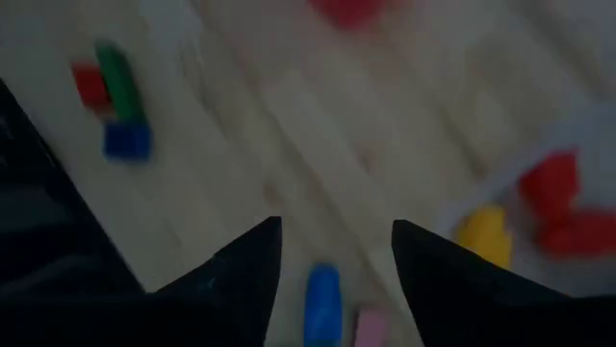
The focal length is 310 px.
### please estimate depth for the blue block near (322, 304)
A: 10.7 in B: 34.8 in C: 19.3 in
A: 10.7 in

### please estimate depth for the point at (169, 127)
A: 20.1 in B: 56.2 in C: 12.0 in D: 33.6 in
C: 12.0 in

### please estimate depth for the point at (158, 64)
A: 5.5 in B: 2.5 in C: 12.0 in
C: 12.0 in

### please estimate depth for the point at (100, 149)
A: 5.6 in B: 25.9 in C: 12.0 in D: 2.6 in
C: 12.0 in

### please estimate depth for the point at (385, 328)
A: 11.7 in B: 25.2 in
A: 11.7 in

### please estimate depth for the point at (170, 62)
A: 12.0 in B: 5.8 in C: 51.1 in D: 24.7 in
A: 12.0 in

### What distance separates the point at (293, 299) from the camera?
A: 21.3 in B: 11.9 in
B: 11.9 in

